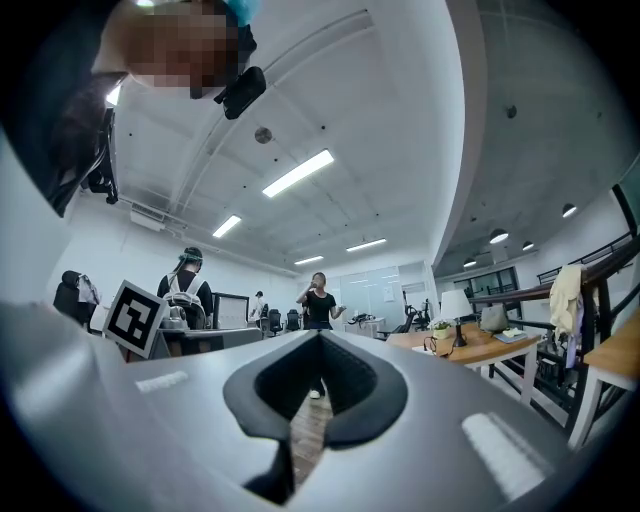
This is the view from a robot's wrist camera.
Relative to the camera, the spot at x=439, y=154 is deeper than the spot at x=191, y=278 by 1.4 ft.
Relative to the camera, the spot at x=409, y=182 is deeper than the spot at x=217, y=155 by 2.6 ft.
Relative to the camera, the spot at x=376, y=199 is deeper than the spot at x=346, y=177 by 2.1 ft.
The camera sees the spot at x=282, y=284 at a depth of 20.5 ft.
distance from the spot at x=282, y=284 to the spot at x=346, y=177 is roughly 15.8 ft
